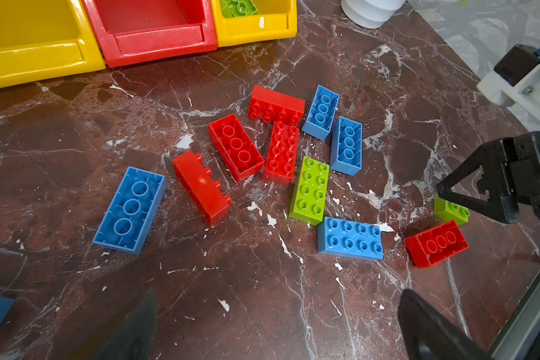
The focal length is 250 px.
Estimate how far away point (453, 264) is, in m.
0.29
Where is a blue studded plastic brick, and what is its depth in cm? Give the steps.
Pixel: (123, 229)
Opposite edges: (111, 202), (153, 219)
Apparent size = √((153 − 111)² + (219 − 202)²) = 45 px
True size ≈ 3.6 cm
Distance = focal length × true size ÷ apparent size = 250 × 3.6 ÷ 45 = 20.0 cm
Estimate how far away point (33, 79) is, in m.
0.23
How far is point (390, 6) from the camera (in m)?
0.41
